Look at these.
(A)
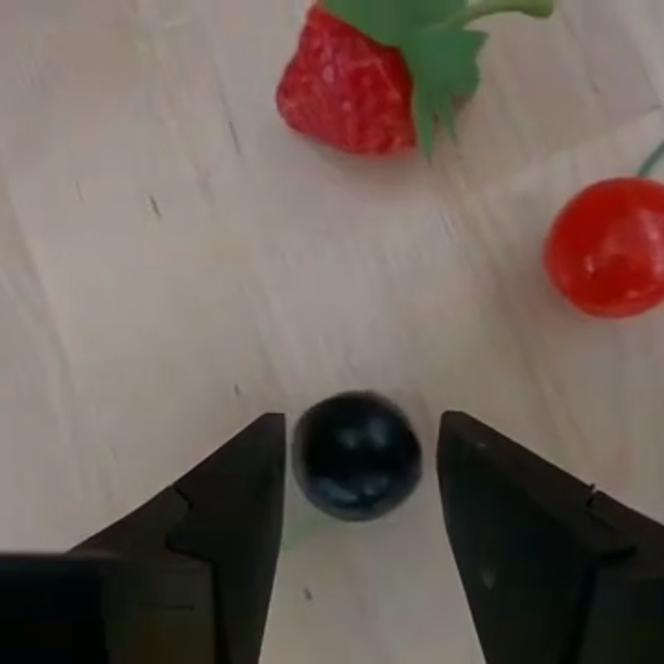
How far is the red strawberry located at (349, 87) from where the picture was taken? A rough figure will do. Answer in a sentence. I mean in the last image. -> The red strawberry located at (349, 87) appears at a camera distance of 10 centimetres.
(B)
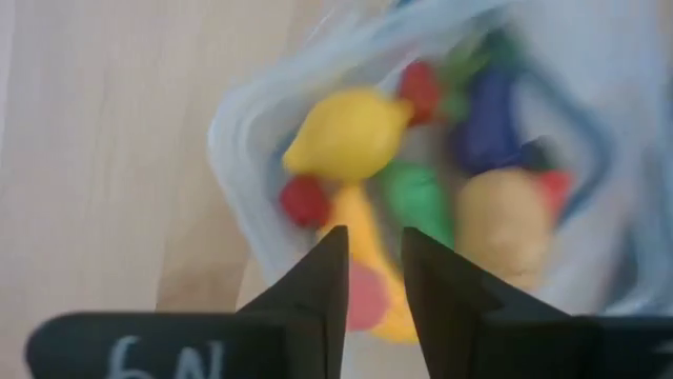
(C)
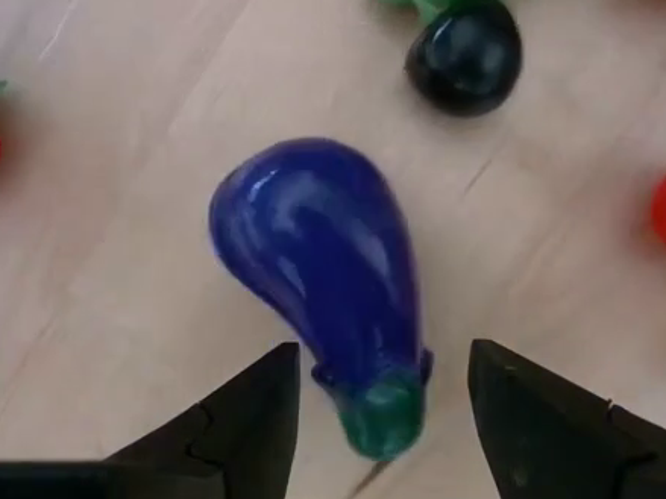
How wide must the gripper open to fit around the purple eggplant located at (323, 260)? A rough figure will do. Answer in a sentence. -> Side to side, the width of the purple eggplant located at (323, 260) is about 3 centimetres.
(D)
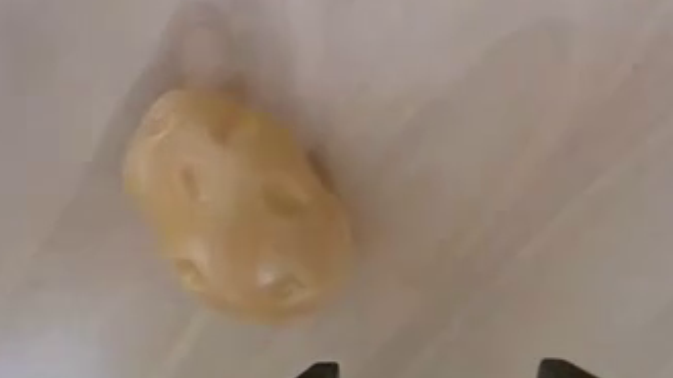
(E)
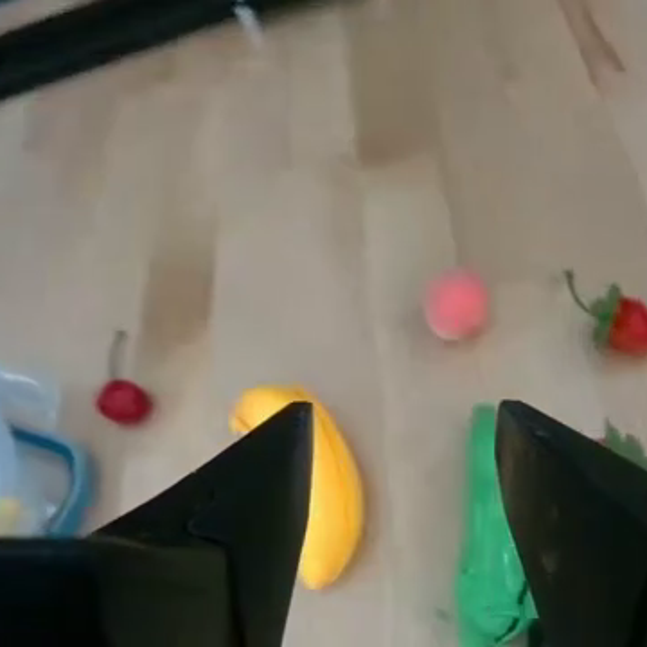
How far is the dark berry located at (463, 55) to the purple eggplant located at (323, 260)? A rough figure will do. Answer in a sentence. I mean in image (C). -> Taking depth into account, the dark berry located at (463, 55) and the purple eggplant located at (323, 260) are 5 centimetres apart.
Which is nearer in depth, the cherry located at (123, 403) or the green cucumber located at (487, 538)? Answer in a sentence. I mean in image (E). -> Of the cherry located at (123, 403) and the green cucumber located at (487, 538), the lower depth value goes to the green cucumber.
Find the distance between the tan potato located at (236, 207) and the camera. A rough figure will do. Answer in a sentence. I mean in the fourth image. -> The tan potato located at (236, 207) lies at roughly 14 centimetres from the camera.
